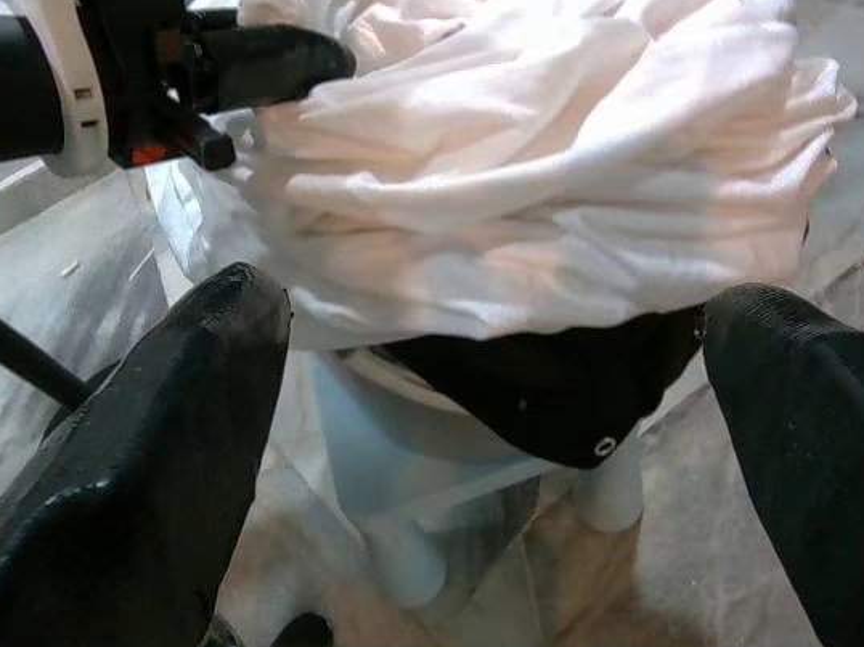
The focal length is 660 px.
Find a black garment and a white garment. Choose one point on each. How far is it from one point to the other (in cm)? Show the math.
Black garment: pixel (537, 406), depth ~ 34.2 cm
White garment: pixel (575, 134), depth ~ 23.4 cm
Gap in the image plane ~ 11.6 cm
Depth gap = 34.2 - 23.4 = 10.8 cm
Distance = sqrt(gap in the image plane**2 + depth gap**2) = sqrt(11.6**2 + 10.8**2) = 15.8 cm
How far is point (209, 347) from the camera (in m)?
0.073
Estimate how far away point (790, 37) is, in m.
0.242
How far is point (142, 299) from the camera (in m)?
1.120
